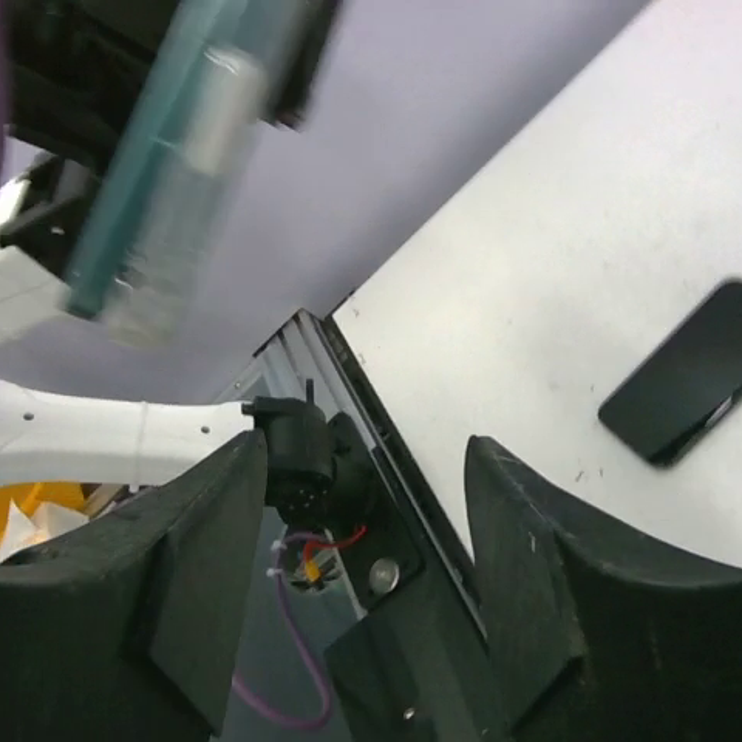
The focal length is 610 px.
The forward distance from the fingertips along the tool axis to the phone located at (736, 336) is 21.2 centimetres.
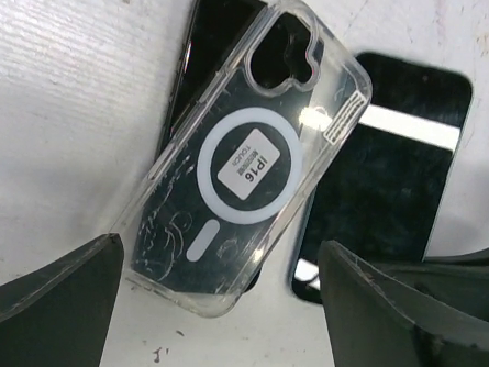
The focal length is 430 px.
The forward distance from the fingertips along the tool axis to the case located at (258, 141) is 7.1 centimetres.
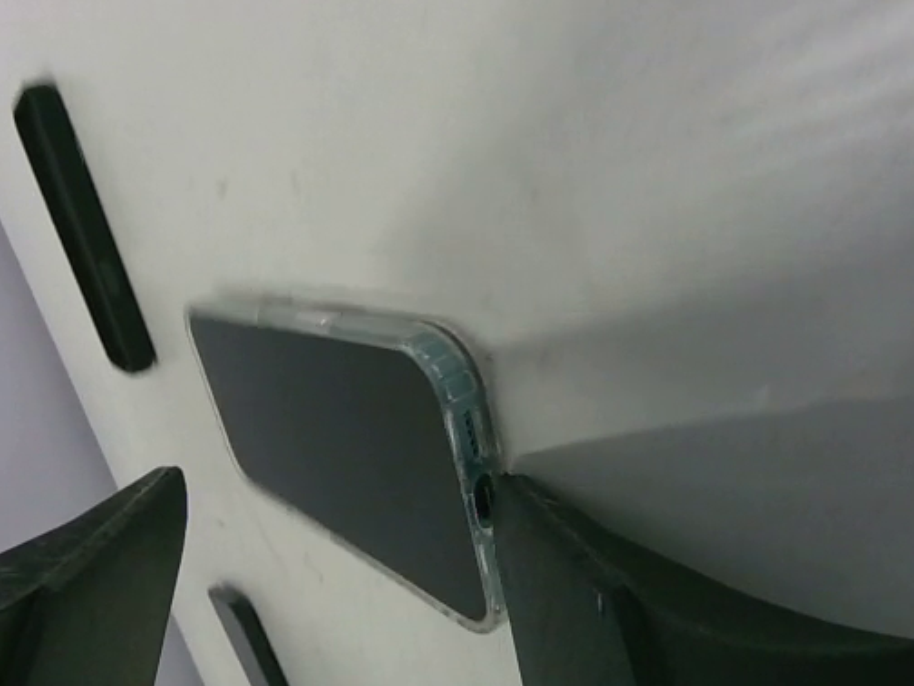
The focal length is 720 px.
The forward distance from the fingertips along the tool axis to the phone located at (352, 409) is 3.2 centimetres.
